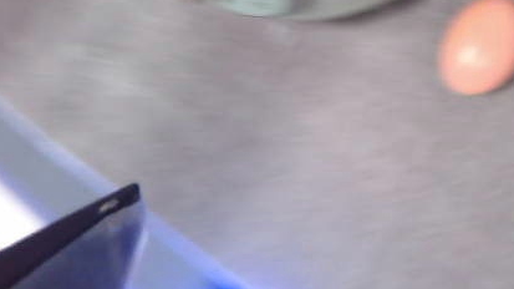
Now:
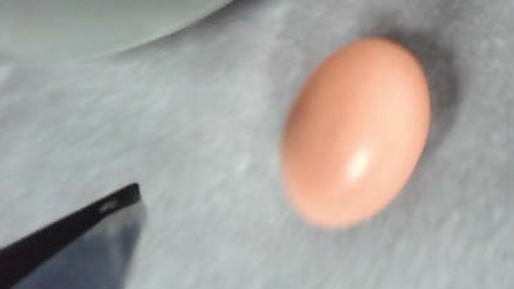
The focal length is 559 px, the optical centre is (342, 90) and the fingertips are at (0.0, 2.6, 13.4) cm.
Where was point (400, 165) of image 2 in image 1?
[507, 61]
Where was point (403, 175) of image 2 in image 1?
[509, 69]
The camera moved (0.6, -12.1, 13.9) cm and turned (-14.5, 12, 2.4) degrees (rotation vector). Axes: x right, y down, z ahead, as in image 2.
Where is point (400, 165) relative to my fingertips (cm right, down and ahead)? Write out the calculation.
Match in image 1: (507, 61)
Lens distortion: small
With the camera's turn undone = (507, 61) rotated by (14.5, -12, -2.4) degrees = (385, -87)
Shift in y = -87 - 165 = -252 px
Pixels from centre = -87 - 90 = -177 px
Depth = (focal length · move down - pixels from centre · move ahead) / shift = (559 · (-12.1) - (-177) · 13.9) / (-252) = (-6763.9 - (-2460.3)) / (-252) = -4303.6 / (-252) = 17.1 cm
Right of the camera = (x - centre x) · depth / focal length = (400 - 342) · 17.1 / 559 = 1.8 cm
Down from the camera = (y - centre y) · depth / focal length = (165 - 90) · 17.1 / 559 = 2.3 cm
From the fingertips = (right, down, depth) - fingertips = (1.8, 2.3, 17.1) - (0.0, 2.6, 13.4) = (1.8, -0.3, 3.7) cm
Between the fingers? no
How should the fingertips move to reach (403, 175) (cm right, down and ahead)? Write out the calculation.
Match in image 1: (509, 69)
Lens distortion: small
With the camera's turn undone = (509, 69) rotated by (14.5, -12, -2.4) degrees = (387, -79)
Shift in y = -79 - 175 = -254 px
Pixels from centre = -79 - 90 = -169 px
Depth = (focal length · move down - pixels from centre · move ahead) / shift = (559 · (-12.1) - (-169) · 13.9) / (-254) = (-6763.9 - (-2349.1)) / (-254) = -4414.8 / (-254) = 17.4 cm
Right of the camera = (x - centre x) · depth / focal length = (403 - 342) · 17.4 / 559 = 1.9 cm
Down from the camera = (y - centre y) · depth / focal length = (175 - 90) · 17.4 / 559 = 2.6 cm
From the fingertips = (right, down, depth) - fingertips = (1.9, 2.6, 17.4) - (0.0, 2.6, 13.4) = (1.9, 0.0, 4.0) cm
Between the fingers? no
